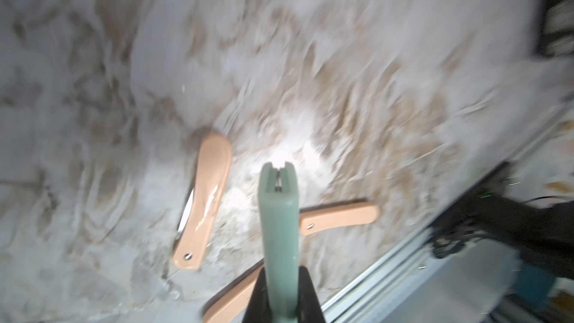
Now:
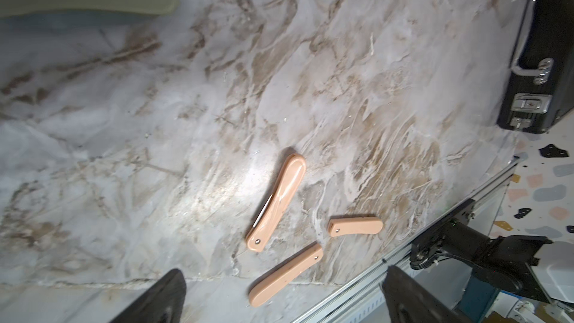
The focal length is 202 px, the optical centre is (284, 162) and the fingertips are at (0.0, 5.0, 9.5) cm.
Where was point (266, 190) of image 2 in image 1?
[185, 189]
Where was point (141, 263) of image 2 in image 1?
[23, 304]
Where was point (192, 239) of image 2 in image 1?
[91, 265]
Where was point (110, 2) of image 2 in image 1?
out of view
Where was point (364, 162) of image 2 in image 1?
[332, 132]
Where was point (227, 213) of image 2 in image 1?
[135, 226]
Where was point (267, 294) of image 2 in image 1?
[226, 316]
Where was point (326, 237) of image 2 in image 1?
[299, 236]
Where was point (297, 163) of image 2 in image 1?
[216, 147]
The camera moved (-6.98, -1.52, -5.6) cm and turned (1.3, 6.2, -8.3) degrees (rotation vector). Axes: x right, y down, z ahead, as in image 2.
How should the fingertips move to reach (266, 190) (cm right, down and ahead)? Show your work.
Match in image 1: (185, 189)
Lens distortion: small
Corrected for the turn = (185, 189) rotated by (-1.3, -6.2, 8.3) degrees = (153, 178)
Shift in x = 153 - 266 = -113 px
Pixels from centre = 153 - 284 = -131 px
Depth = (focal length * move right - pixels from centre * move ahead) / shift = (202 * (-6.98) - (-131) * (-5.6)) / (-113) = (-1409.96 - 733.6) / (-113) = -2143.56 / (-113) = 19.0 cm
Right of the camera ~ -1.6 cm
Down from the camera ~ 2.4 cm
From the fingertips = (right, down, depth) - fingertips = (-1.6, 2.4, 19.0) - (0.0, 5.0, 9.5) = (-1.6, -2.6, 9.5) cm
Between the fingers? no
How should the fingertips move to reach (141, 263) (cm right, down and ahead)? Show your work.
Match in image 1: (23, 304)
Lens distortion: small
Corrected for the turn = (23, 304) rotated by (-1.3, -6.2, 8.3) degrees = (-74, 288)
Shift in x = -74 - 141 = -215 px
Pixels from centre = -74 - 284 = -358 px
Depth = (focal length * move right - pixels from centre * move ahead) / shift = (202 * (-6.98) - (-358) * (-5.6)) / (-215) = (-1409.96 - 2004.8) / (-215) = -3414.76 / (-215) = 15.9 cm
Right of the camera ~ -11.3 cm
Down from the camera ~ 7.4 cm
From the fingertips = (right, down, depth) - fingertips = (-11.3, 7.4, 15.9) - (0.0, 5.0, 9.5) = (-11.3, 2.4, 6.4) cm
Between the fingers? no
